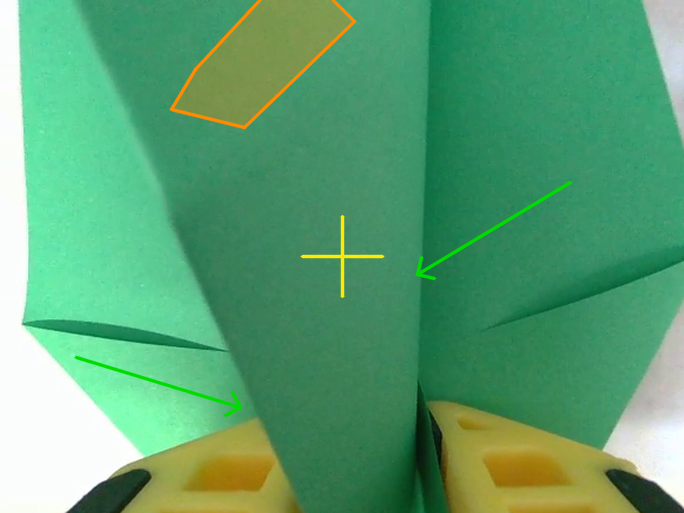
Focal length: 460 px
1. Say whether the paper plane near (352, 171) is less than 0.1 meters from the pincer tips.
yes
